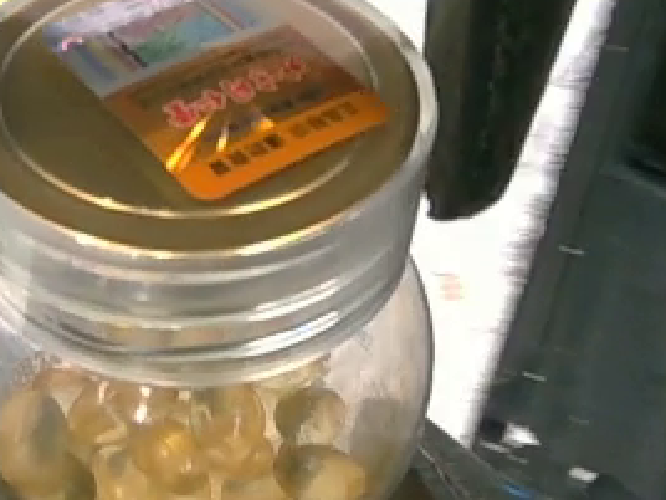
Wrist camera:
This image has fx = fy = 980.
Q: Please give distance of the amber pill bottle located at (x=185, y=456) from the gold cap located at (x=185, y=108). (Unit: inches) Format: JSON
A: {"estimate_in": 1.2}
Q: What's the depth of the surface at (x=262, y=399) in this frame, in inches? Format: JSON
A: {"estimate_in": 3.2}
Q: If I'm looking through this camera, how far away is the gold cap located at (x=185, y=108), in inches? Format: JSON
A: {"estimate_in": 2.9}
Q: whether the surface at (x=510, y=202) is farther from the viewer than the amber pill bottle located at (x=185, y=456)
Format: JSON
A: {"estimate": true}
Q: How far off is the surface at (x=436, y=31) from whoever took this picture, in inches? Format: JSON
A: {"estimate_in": 3.0}
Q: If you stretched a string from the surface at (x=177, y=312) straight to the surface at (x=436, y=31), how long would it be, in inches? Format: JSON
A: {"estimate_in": 1.1}
